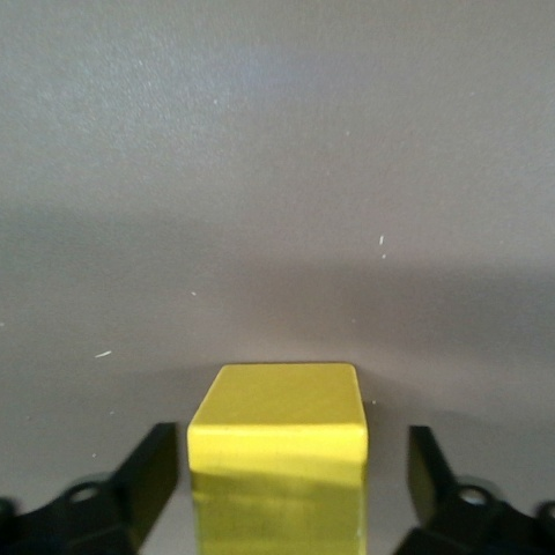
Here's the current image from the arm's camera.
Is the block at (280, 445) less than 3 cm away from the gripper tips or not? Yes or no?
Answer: No.
